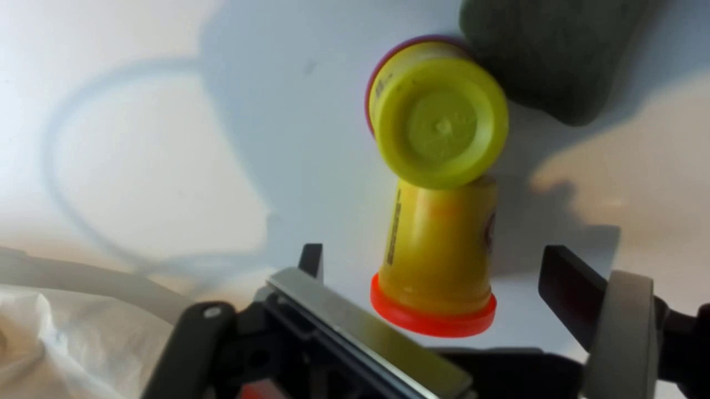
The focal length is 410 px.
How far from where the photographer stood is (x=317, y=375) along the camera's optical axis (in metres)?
0.096

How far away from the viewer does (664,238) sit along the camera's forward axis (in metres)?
0.180

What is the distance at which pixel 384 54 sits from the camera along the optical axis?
6.43 inches

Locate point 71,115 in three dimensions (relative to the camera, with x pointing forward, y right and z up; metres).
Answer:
(0.185, -0.130, 0.039)

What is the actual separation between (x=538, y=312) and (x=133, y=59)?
219 mm

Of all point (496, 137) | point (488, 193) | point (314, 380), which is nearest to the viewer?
point (314, 380)

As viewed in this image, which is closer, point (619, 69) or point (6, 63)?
point (619, 69)

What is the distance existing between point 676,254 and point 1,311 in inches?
11.89

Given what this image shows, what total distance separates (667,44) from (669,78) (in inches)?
0.51

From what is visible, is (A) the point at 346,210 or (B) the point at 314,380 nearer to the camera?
(B) the point at 314,380

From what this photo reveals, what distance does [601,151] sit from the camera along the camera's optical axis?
169mm

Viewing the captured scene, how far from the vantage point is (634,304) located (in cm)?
10.7

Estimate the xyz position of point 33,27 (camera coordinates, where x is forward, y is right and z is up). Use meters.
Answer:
(0.173, -0.137, 0.074)

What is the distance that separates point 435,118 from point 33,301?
0.628 ft

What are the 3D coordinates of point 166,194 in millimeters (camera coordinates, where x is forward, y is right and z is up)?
(196, -91, 3)

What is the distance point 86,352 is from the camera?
0.176 m

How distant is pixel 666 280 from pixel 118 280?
27.1 centimetres

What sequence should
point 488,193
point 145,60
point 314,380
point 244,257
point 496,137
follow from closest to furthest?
point 314,380 → point 496,137 → point 488,193 → point 145,60 → point 244,257

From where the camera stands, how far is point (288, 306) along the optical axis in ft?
0.356

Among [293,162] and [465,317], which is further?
[293,162]

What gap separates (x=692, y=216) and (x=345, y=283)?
15.7cm

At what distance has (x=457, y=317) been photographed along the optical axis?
0.149 m

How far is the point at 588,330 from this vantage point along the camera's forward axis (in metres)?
0.131
